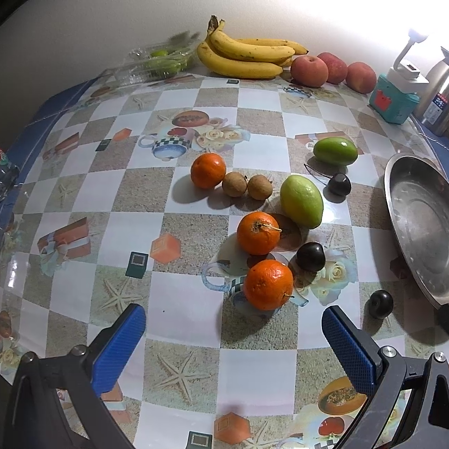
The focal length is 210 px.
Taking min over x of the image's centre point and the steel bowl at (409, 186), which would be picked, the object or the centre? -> The centre.
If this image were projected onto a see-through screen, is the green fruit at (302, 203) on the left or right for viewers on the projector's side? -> Right.
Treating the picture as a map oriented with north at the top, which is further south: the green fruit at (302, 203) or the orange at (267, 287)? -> The orange.
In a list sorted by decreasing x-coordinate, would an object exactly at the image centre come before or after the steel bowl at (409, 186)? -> After.
